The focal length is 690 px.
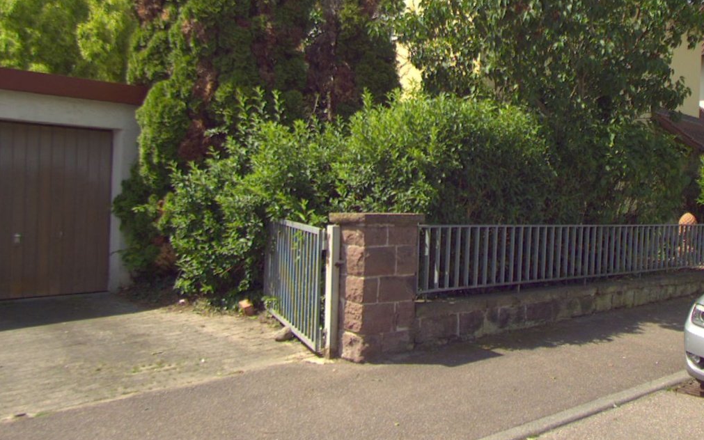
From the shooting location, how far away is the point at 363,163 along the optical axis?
7.03 meters

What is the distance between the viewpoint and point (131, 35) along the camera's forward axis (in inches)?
384

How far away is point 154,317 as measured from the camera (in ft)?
26.0

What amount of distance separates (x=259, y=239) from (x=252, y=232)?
0.25 meters

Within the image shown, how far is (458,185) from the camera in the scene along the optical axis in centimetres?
698

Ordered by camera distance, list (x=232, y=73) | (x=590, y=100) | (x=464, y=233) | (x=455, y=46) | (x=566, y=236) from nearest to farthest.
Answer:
(x=464, y=233), (x=566, y=236), (x=232, y=73), (x=455, y=46), (x=590, y=100)

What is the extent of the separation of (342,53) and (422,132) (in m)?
2.92

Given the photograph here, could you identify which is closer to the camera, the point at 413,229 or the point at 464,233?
the point at 413,229

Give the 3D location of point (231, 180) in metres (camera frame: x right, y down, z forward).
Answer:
(-1.39, -0.44, 8.19)

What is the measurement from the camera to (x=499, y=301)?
22.1ft

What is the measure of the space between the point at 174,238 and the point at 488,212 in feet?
12.9

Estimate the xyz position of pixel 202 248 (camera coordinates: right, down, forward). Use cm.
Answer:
(-175, 31, 834)

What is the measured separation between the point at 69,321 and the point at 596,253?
6.02 meters

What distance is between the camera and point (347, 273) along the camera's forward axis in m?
5.96

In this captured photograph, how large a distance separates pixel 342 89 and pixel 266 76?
109 cm

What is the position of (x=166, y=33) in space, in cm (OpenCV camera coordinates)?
(-238, -234, 916)

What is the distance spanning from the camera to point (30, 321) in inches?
299

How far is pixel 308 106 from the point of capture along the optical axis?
987 cm

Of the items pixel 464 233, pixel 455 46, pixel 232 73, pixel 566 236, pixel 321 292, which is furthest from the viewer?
pixel 455 46

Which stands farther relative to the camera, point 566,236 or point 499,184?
point 566,236

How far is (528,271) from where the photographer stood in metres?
8.11

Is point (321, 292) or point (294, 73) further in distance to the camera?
point (294, 73)

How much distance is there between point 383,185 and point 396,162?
0.29 m
